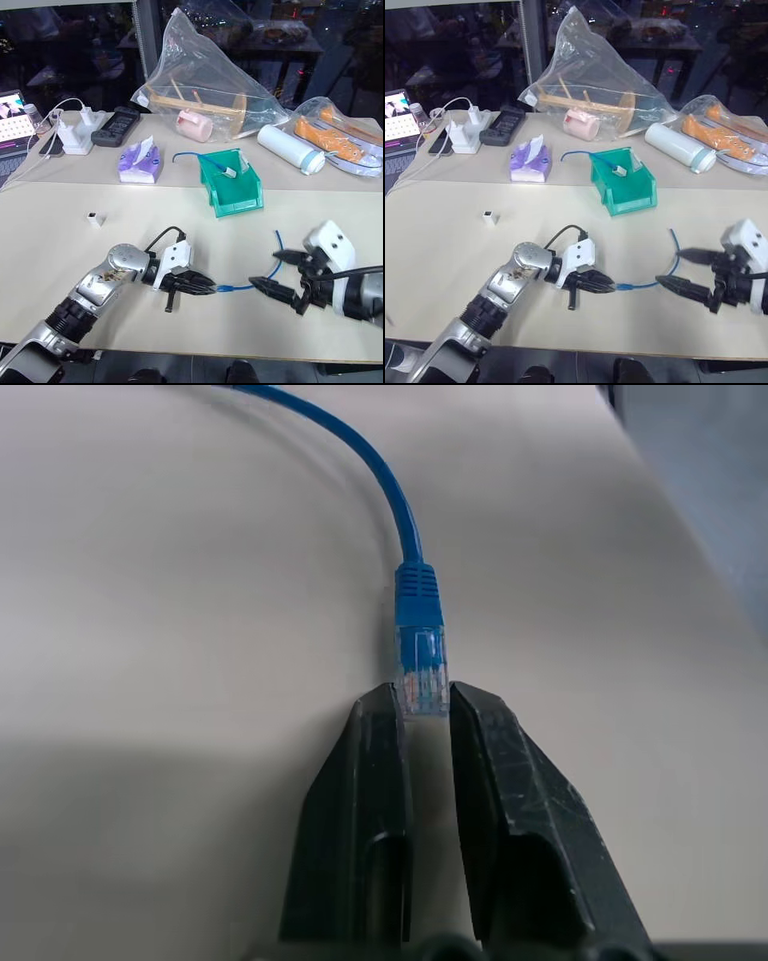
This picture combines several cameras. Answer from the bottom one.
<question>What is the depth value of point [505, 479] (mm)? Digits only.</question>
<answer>162</answer>
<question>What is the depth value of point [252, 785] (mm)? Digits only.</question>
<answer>88</answer>
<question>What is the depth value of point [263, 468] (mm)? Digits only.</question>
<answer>145</answer>
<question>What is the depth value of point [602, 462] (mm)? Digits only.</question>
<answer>184</answer>
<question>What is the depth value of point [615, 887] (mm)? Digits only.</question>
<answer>57</answer>
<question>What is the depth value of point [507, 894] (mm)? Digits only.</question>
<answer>65</answer>
